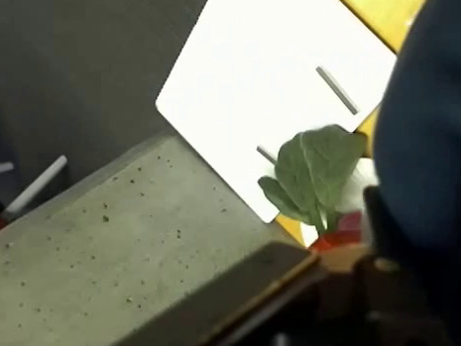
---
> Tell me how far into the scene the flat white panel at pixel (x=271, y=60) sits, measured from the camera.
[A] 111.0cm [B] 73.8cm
[B]
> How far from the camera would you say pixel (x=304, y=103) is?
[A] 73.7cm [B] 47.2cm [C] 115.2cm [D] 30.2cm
[A]
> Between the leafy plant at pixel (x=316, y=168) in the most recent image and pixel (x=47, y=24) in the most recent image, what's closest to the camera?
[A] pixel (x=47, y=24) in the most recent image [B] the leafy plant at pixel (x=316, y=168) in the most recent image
[B]
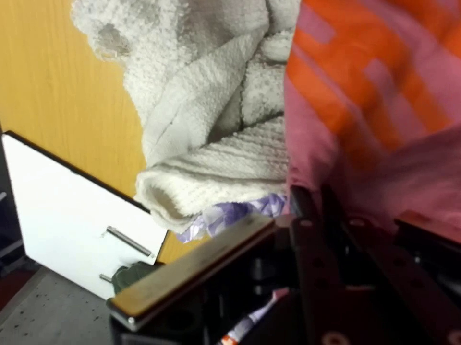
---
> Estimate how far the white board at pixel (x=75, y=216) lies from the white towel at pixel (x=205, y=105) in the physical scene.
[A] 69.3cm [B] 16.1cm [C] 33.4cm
[C]
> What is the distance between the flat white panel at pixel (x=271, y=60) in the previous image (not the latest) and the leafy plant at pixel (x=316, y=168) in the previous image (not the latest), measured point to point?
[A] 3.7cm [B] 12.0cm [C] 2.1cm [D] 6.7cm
[B]
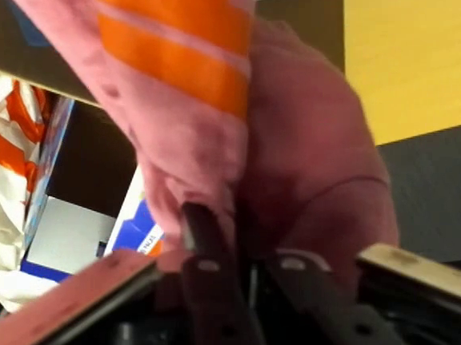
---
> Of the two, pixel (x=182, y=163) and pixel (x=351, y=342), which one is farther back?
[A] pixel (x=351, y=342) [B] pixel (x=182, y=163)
[B]
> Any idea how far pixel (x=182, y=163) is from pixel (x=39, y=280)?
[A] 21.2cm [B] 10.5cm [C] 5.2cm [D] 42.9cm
[D]
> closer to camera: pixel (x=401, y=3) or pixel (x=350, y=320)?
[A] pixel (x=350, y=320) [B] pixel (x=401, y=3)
[A]
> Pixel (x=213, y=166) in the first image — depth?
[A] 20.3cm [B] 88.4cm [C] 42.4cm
[B]
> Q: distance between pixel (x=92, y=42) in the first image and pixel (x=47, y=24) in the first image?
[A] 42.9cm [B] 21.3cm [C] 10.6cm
[B]
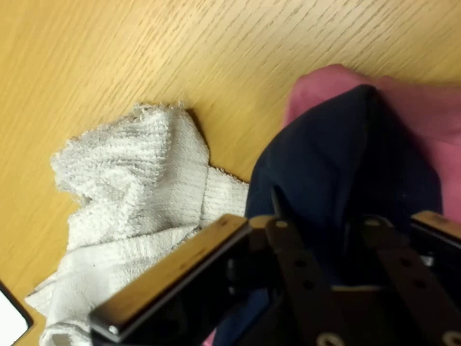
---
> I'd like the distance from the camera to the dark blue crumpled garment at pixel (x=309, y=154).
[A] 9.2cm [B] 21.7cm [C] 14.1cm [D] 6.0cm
[C]
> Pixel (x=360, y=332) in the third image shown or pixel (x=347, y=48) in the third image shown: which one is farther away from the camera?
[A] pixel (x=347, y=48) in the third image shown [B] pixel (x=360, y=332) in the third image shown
[A]
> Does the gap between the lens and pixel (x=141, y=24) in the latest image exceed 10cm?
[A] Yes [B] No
[A]
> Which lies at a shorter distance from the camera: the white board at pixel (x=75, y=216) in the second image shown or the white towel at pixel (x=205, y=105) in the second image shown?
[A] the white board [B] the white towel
[B]
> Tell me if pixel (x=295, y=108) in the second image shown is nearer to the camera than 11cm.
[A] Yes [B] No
[B]
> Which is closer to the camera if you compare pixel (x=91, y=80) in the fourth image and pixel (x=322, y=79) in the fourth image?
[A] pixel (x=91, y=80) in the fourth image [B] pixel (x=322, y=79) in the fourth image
[B]
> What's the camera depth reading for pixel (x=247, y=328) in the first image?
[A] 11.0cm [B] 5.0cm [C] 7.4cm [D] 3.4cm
[A]
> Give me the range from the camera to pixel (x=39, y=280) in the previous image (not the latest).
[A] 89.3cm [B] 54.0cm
[B]
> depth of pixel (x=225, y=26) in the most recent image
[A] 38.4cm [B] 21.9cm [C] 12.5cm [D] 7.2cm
[B]
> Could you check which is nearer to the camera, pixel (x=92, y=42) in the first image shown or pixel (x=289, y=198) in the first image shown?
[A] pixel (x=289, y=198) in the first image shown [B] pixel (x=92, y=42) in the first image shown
[A]
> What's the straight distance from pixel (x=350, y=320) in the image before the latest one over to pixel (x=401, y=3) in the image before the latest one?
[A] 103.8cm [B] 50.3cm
[B]
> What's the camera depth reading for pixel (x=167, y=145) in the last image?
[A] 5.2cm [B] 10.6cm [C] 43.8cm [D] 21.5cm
[D]
